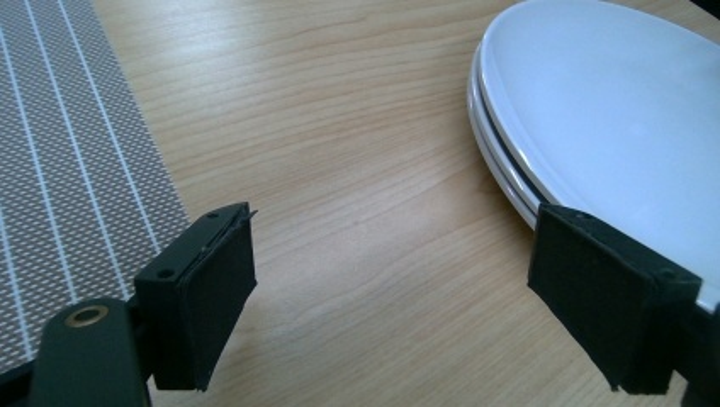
Q1. I'd like the distance from the camera to point (564, 105). (in cm) No need to be exact.
A1. 19

Q2. From this vantage point, how far off is point (377, 290)? (in cm) No need to be exact.
A2. 13

Q3. What's the spatial distance between point (272, 360) and point (357, 251)? (in cm) No need to be exact.
A3. 5

Q4. What's the camera's distance to point (89, 41)? (in cm) No need to be exact.
A4. 17

